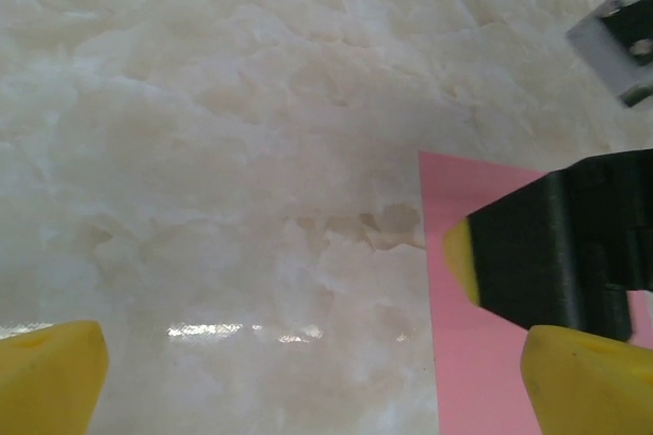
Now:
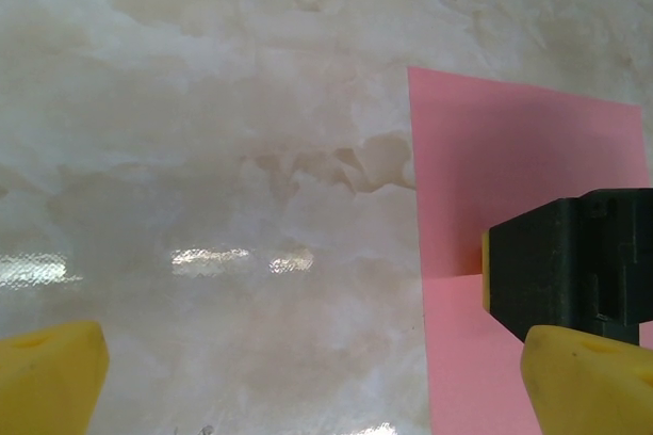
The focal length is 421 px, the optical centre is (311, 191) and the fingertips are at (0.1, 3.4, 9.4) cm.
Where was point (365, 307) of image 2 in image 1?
[383, 347]
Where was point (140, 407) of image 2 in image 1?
[197, 418]
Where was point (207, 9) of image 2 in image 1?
[262, 104]
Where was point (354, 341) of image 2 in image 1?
[373, 376]
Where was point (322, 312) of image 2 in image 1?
[347, 349]
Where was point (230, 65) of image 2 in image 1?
[279, 146]
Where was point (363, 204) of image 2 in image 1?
[381, 259]
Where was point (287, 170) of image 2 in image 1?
[320, 229]
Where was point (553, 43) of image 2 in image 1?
[539, 131]
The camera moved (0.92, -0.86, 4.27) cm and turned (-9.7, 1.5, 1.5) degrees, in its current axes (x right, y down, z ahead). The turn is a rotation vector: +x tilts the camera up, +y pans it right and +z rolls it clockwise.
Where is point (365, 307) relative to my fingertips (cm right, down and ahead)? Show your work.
Match in image 1: (383, 347)
Lens distortion: small
Corrected for the turn = (383, 347) rotated by (9.7, -1.5, -1.5) degrees = (372, 268)
Disparity in y = 268 - 307 = -39 px
Pixels from centre = 268 - 191 = 77 px
Depth = (focal length * move down - pixels from centre * move ahead) / disparity = (421 * (-0.86) - 77 * 4.27) / (-39) = (-362.06 - 328.79) / (-39) = -690.85 / (-39) = 17.7 cm
Right of the camera = (x - centre x) * depth / focal length = (365 - 311) * 17.7 / 421 = 2.3 cm
Down from the camera = (y - centre y) * depth / focal length = (307 - 191) * 17.7 / 421 = 4.9 cm
From the fingertips = (right, down, depth) - fingertips = (2.3, 4.9, 17.7) - (0.1, 3.4, 9.4) = (2.2, 1.5, 8.3) cm
Between the fingers? no
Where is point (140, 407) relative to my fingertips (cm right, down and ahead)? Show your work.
Match in image 1: (197, 418)
Lens distortion: small
Corrected for the turn = (197, 418) rotated by (9.7, -1.5, -1.5) degrees = (198, 337)
Disparity in y = 337 - 407 = -70 px
Pixels from centre = 337 - 191 = 146 px
Depth = (focal length * move down - pixels from centre * move ahead) / disparity = (421 * (-0.86) - 146 * 4.27) / (-70) = (-362.06 - 623.42) / (-70) = -985.48 / (-70) = 14.1 cm
Right of the camera = (x - centre x) * depth / focal length = (140 - 311) * 14.1 / 421 = -5.7 cm
Down from the camera = (y - centre y) * depth / focal length = (407 - 191) * 14.1 / 421 = 7.2 cm
From the fingertips = (right, down, depth) - fingertips = (-5.7, 7.2, 14.1) - (0.1, 3.4, 9.4) = (-5.8, 3.8, 4.7) cm
Between the fingers? no
